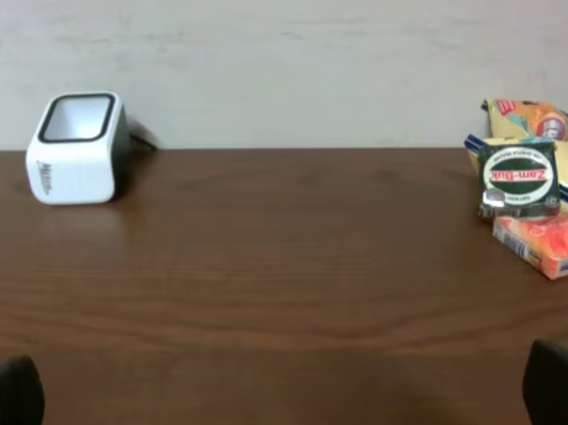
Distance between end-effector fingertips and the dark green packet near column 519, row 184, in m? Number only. 0.390
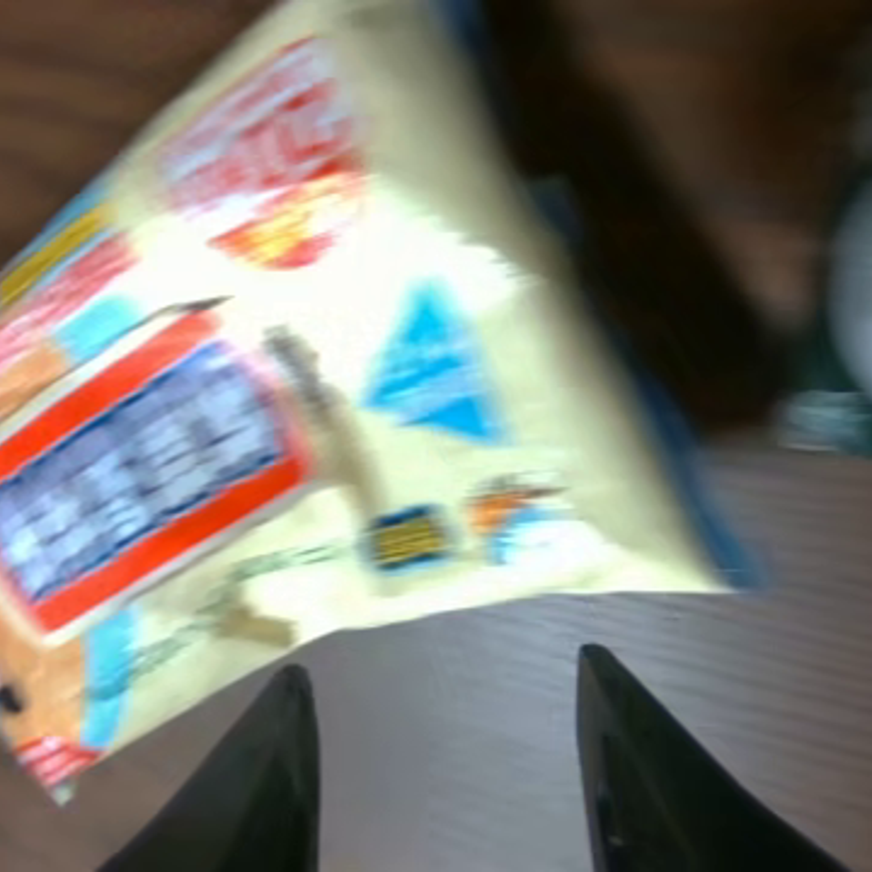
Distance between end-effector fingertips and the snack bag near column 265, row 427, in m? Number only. 0.075
